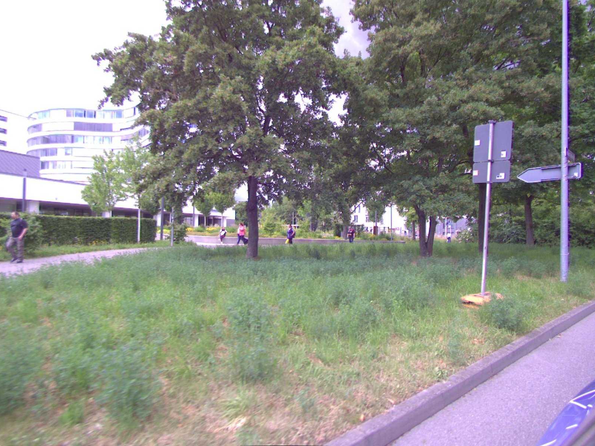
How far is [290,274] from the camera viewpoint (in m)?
7.84

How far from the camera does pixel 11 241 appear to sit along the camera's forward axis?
468 inches

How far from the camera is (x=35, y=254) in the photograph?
1364 centimetres

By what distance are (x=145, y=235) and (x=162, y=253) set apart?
41.9 feet

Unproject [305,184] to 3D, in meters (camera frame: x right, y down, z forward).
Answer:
(0.24, -1.18, 11.62)

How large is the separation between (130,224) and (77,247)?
5.86 m

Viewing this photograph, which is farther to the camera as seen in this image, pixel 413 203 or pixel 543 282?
pixel 413 203

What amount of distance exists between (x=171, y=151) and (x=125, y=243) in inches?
466

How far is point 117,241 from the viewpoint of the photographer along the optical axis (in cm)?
2162

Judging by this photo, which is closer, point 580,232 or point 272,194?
point 272,194

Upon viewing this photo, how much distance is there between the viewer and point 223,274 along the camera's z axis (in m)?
8.53

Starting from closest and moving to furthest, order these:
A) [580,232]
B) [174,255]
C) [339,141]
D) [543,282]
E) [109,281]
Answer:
1. [109,281]
2. [543,282]
3. [174,255]
4. [339,141]
5. [580,232]

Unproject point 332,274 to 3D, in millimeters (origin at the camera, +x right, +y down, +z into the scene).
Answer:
(825, 1175, 8802)

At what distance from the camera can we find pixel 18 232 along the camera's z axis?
12.0 meters

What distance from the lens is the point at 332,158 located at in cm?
1209

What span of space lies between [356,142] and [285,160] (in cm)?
593

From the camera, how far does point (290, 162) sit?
31.3ft

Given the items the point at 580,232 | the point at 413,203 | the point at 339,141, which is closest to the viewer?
the point at 413,203

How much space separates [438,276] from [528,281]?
7.56 ft

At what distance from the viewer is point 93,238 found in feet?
65.4

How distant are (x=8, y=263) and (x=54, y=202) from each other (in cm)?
3589

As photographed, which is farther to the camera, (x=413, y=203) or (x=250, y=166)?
(x=413, y=203)

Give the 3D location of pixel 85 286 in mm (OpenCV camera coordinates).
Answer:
(-3900, 1131, 6684)
